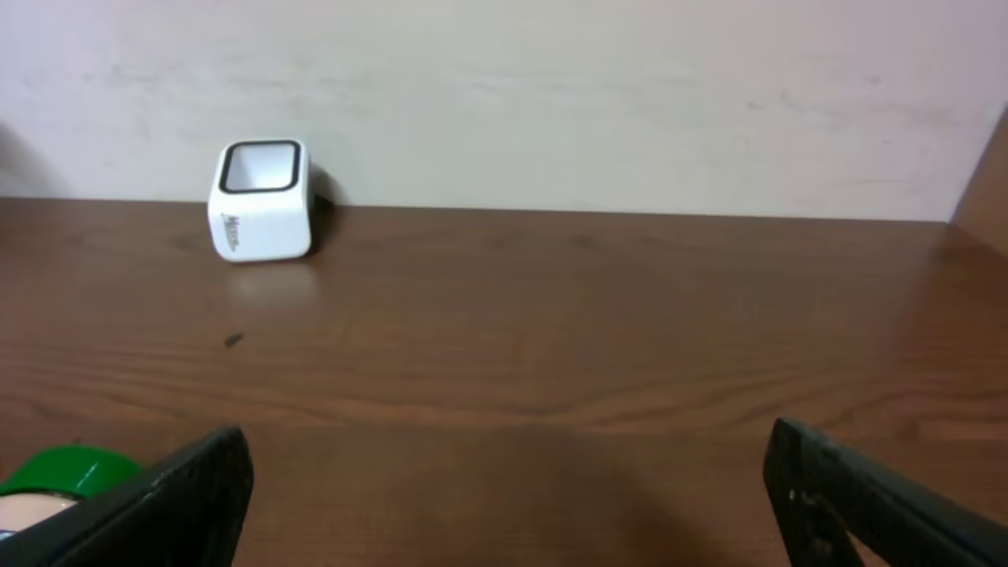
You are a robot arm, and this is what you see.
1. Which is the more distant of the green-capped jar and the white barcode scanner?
white barcode scanner
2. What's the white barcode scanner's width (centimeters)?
9.0
